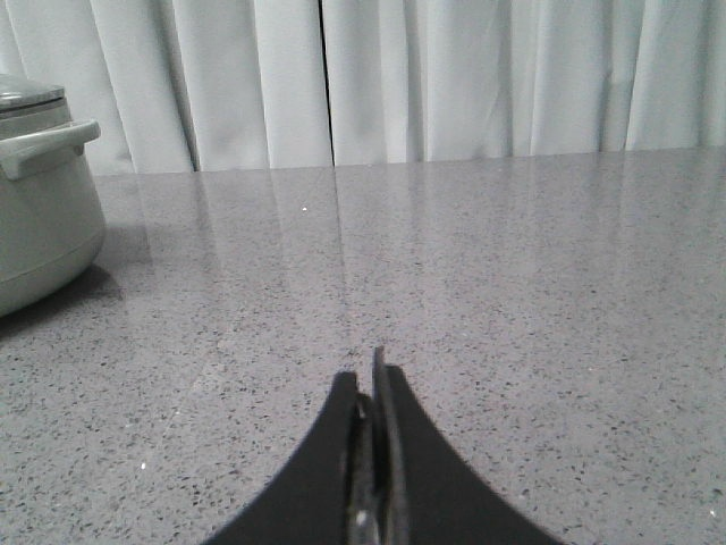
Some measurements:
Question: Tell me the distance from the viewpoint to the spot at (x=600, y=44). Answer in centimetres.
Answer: 68.8 cm or so.

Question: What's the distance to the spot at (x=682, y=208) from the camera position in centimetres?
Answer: It's 51.2 cm away.

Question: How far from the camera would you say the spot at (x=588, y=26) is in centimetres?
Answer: 68.0 cm from the camera.

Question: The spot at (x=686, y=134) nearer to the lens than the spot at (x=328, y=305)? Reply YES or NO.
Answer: NO

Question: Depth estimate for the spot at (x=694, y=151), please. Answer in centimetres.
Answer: The depth is 71.1 cm.

